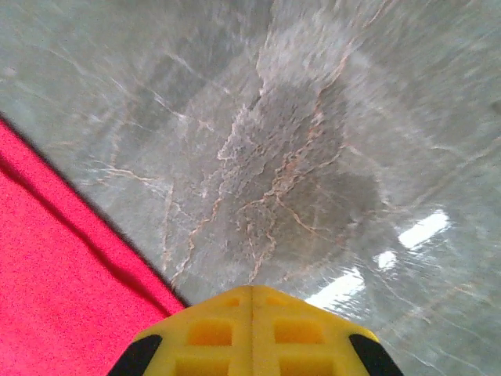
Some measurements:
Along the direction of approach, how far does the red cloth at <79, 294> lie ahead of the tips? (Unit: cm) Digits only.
2.7
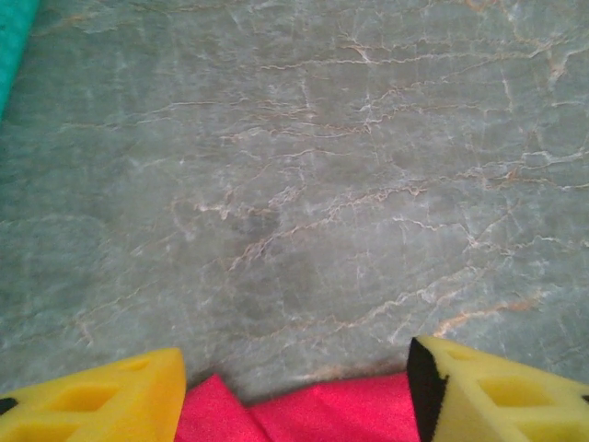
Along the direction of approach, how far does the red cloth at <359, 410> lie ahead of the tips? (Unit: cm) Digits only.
7.7
